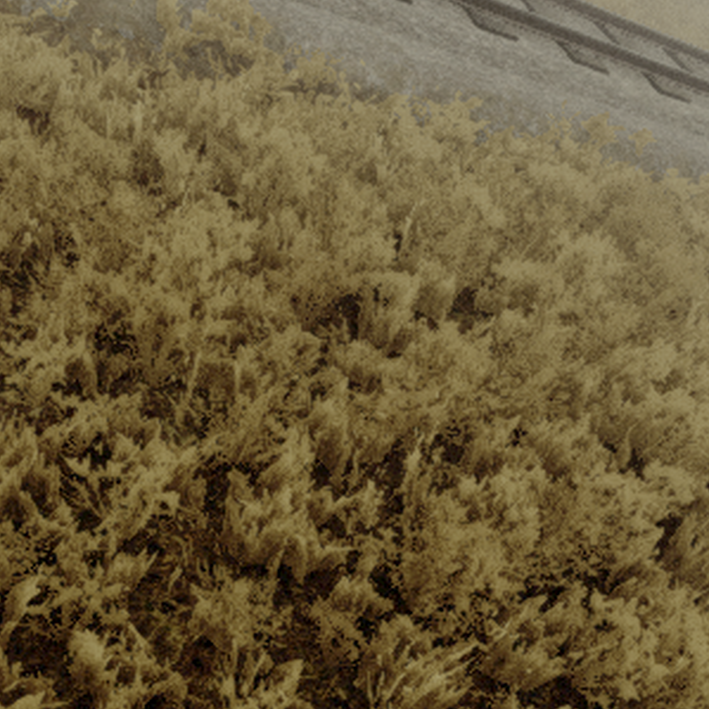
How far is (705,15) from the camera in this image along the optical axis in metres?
16.8

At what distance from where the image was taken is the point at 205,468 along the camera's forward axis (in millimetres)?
3759

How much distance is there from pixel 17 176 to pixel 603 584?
159 inches

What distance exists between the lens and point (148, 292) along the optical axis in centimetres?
374

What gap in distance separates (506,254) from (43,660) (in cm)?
463

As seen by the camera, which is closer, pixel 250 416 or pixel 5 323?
pixel 250 416

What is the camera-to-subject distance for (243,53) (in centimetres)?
686

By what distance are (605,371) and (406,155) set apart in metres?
2.63

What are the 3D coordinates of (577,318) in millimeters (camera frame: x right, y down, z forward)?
(1820, -268, 6137)

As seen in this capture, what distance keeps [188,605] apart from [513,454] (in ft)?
6.74

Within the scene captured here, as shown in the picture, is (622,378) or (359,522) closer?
(359,522)

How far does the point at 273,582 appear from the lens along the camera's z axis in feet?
10.8

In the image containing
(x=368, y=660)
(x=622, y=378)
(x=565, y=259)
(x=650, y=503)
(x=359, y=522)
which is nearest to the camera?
(x=368, y=660)

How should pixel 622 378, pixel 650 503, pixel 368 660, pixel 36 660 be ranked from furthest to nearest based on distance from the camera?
pixel 622 378 → pixel 650 503 → pixel 368 660 → pixel 36 660

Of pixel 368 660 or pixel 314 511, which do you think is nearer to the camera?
pixel 368 660

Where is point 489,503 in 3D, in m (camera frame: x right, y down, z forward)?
(0.76, 0.85, 4.15)

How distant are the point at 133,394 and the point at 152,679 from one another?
147cm

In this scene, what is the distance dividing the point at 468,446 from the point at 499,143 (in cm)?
378

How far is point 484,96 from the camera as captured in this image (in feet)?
26.1

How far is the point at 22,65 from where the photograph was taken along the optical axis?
5.45 m

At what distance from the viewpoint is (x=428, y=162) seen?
6.98m

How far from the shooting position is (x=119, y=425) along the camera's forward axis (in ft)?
12.4

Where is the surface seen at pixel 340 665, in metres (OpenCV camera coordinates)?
(-0.06, 1.40, 3.28)
